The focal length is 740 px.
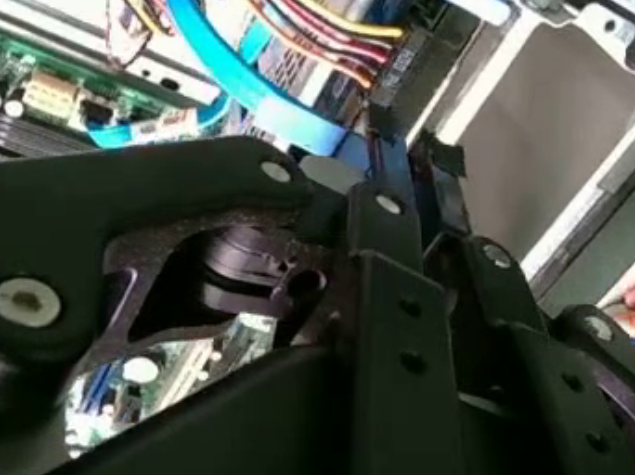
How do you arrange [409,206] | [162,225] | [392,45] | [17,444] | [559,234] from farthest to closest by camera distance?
[559,234] → [392,45] → [409,206] → [162,225] → [17,444]

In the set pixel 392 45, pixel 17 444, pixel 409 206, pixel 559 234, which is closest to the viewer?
pixel 17 444

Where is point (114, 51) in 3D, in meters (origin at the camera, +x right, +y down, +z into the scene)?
(-0.088, -0.082, 0.323)

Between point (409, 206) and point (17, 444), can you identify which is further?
point (409, 206)

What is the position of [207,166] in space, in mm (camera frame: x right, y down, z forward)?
(-15, -10, 104)

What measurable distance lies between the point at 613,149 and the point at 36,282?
16.5 cm

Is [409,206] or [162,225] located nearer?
[162,225]

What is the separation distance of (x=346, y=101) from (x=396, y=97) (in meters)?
0.013

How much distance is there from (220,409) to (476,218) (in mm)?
225

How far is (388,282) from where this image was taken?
3.72 inches

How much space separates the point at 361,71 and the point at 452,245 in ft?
0.226

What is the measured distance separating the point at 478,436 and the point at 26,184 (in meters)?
0.060

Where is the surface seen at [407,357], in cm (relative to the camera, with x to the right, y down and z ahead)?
(1.0, 1.4, 8.4)

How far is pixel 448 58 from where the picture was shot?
0.187 m

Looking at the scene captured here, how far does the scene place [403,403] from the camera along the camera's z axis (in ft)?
0.251

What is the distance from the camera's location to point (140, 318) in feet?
0.340

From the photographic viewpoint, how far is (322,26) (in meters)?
0.178

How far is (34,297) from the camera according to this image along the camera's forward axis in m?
0.072

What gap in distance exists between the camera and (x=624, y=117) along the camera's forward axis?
0.201m

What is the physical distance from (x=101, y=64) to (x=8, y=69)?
3.8 cm

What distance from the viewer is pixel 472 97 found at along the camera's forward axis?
195 millimetres

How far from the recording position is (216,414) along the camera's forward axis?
2.97 inches
